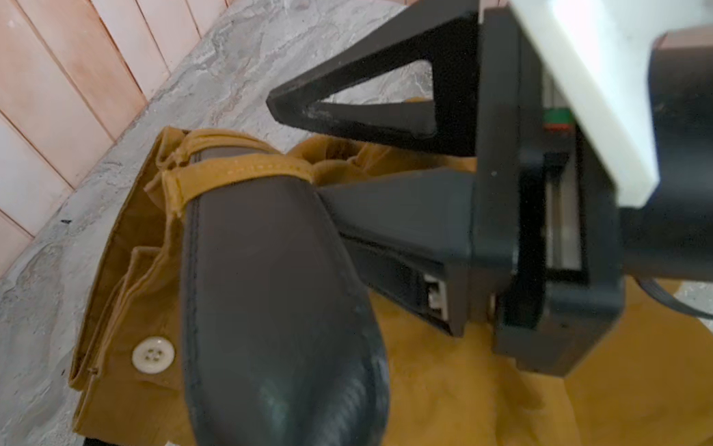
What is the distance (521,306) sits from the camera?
105 millimetres

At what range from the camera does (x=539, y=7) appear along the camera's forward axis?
0.208 ft

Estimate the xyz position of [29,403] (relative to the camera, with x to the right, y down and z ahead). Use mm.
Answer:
(-284, 147, 369)

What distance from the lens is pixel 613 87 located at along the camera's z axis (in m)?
0.078

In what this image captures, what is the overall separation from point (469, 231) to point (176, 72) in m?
0.547

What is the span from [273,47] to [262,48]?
1.3 centimetres

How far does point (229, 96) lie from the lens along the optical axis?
532 mm

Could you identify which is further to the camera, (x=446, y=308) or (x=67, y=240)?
(x=67, y=240)

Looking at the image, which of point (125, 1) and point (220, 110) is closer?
point (125, 1)

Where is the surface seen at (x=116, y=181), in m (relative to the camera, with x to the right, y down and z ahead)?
(-0.266, -0.042, 0.476)

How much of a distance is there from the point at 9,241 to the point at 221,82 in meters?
0.281

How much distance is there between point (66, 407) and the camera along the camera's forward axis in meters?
0.369

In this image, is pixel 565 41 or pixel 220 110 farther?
pixel 220 110

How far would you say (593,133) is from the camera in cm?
8.2

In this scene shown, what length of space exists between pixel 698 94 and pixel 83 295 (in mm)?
464

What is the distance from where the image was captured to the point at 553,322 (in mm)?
98

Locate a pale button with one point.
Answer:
(154, 356)

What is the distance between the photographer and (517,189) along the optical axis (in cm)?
10.4
